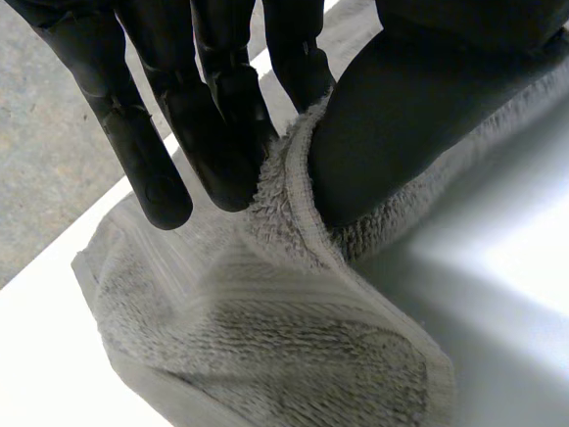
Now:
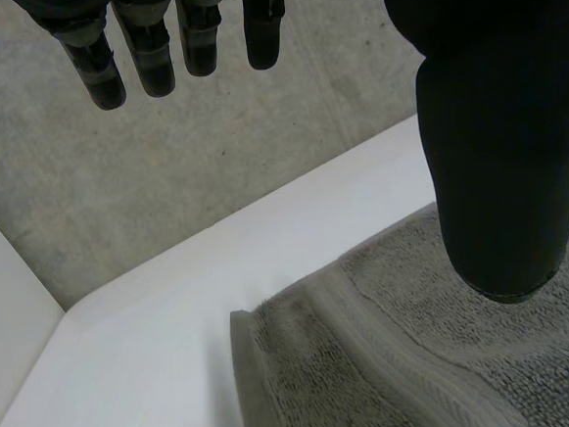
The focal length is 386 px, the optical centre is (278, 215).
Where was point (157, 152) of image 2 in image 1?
[3, 133]
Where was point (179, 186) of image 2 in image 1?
[45, 166]
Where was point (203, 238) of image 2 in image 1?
[90, 215]
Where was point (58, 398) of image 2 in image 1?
out of view
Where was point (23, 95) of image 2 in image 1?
out of view
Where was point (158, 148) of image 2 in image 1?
[2, 128]
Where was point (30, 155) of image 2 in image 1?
out of view
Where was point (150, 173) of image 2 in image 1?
[3, 159]
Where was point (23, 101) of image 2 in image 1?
out of view
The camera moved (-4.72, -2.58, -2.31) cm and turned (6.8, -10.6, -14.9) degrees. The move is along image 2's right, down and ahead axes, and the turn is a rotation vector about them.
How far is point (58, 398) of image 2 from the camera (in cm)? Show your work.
Same point in image 1: out of view, so can't triangulate
Depth by eye ≈ 37.9 cm
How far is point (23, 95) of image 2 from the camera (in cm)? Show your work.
Same point in image 1: out of view, so can't triangulate
Depth by eye ≈ 55.6 cm
